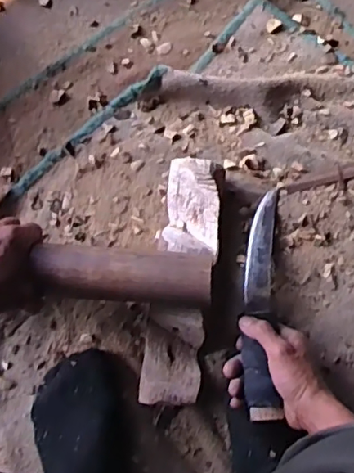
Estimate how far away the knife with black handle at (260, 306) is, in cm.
70.8
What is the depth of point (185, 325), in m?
0.70
